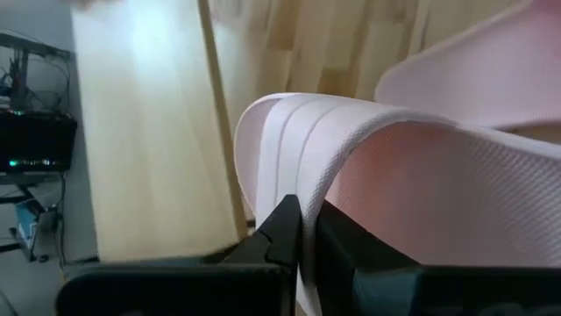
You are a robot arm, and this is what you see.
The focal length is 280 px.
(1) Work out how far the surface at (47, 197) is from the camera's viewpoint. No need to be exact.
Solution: Close to 107 in.
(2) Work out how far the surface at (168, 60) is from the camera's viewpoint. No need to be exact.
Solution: Close to 10 in.
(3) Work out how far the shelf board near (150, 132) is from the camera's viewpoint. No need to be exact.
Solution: Close to 11 in.
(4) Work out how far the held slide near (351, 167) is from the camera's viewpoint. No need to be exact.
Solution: Close to 5 in.
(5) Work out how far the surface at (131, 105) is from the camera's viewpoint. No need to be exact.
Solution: Close to 11 in.
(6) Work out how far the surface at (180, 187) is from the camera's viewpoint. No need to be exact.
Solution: Close to 10 in.
